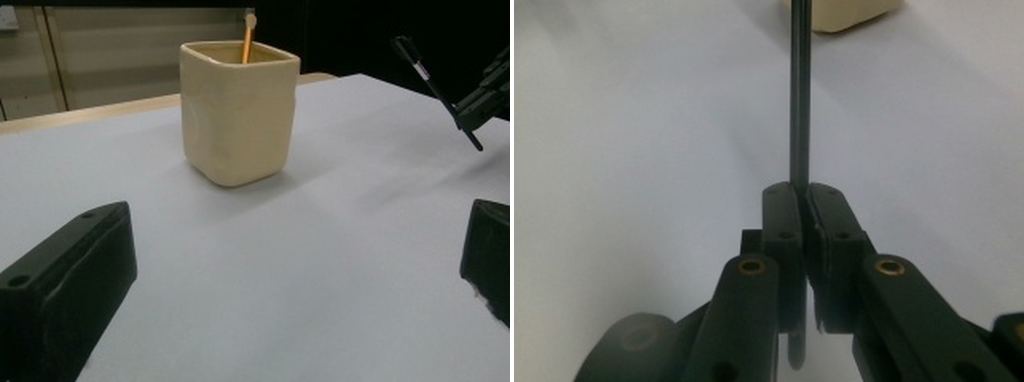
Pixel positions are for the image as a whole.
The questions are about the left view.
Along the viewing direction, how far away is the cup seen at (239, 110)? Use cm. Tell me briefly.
Roughly 26.4 cm from the viewpoint.
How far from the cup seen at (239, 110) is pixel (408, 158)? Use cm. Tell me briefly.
That's roughly 23.1 cm.
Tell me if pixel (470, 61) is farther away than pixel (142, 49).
Nope.
